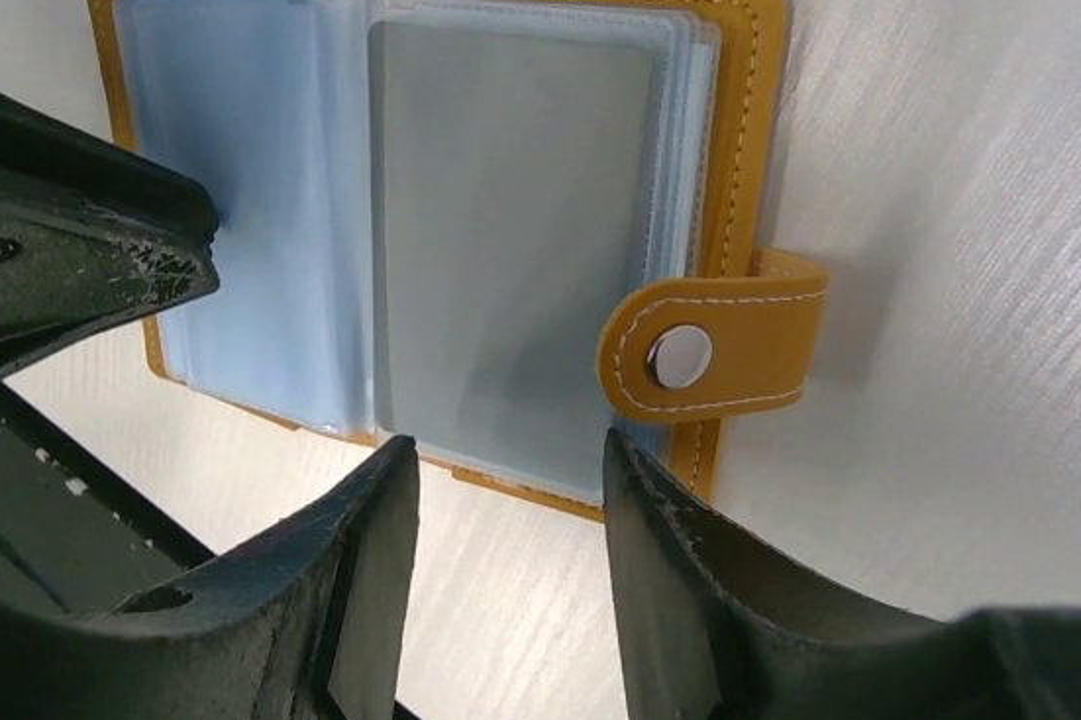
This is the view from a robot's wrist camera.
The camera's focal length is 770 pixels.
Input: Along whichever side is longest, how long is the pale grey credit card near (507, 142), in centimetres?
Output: 8.9
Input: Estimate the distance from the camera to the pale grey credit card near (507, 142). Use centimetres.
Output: 13.8
